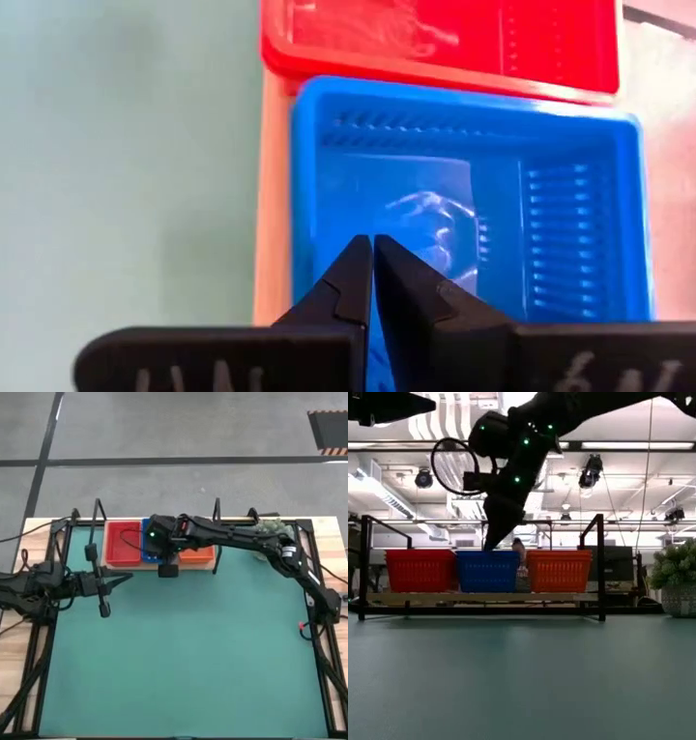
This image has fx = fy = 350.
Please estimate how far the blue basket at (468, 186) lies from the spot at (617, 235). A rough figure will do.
approximately 0.07 m
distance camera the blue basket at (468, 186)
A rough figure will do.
approximately 0.18 m
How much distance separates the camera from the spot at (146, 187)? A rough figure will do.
approximately 0.18 m
